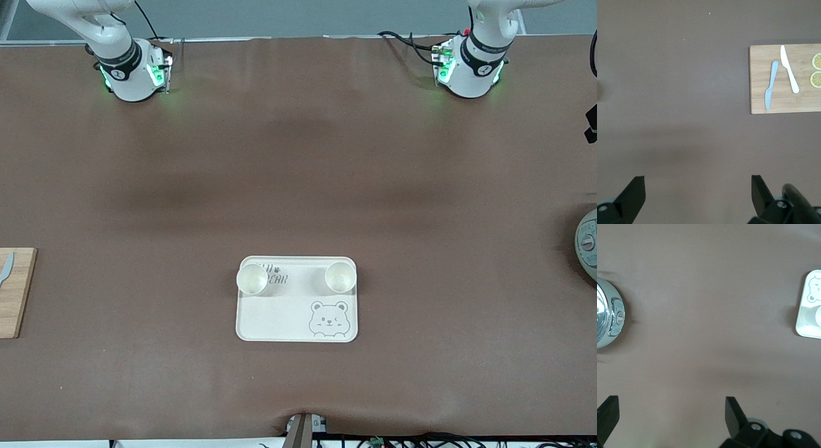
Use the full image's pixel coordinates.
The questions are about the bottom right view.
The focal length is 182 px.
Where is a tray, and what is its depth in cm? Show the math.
Location: (805, 324)
Edge pixels: (813, 270), (813, 338)
Apparent size = 338 - 270 = 68 px
Physical size: about 22.3 cm
Distance from the camera = focal length * physical size / apparent size = 182 * 22.3 / 68 = 59.7 cm
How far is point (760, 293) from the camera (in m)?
0.61
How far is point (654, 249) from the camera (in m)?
0.61
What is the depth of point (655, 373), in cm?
65.8
